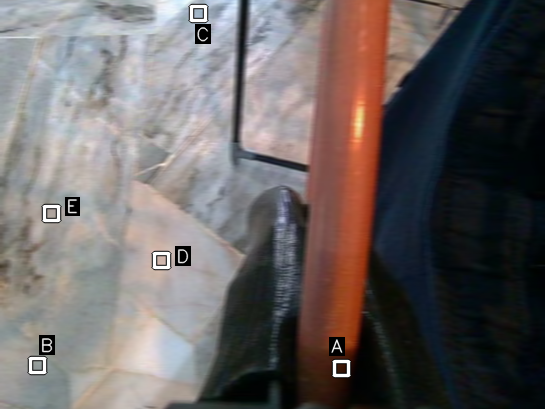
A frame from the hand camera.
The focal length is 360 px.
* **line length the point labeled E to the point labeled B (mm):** 313
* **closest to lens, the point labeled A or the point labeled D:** point labeled A
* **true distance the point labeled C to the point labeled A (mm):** 1136
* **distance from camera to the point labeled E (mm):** 804
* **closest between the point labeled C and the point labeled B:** point labeled B
